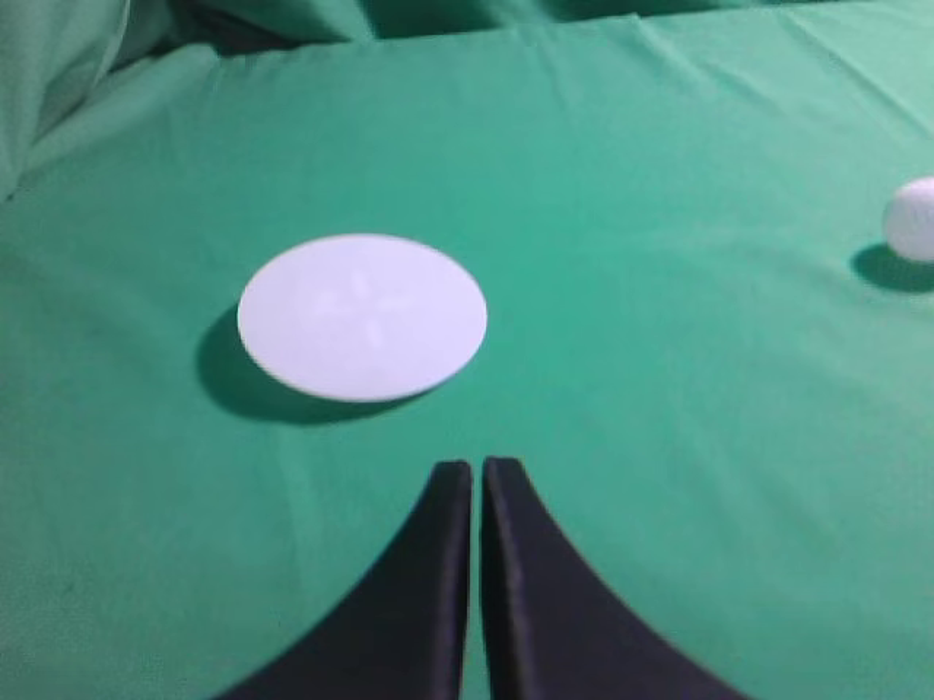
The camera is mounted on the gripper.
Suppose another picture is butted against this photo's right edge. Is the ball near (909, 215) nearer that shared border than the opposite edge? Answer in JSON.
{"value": "yes"}
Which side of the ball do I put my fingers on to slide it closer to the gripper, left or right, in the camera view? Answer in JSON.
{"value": "right"}
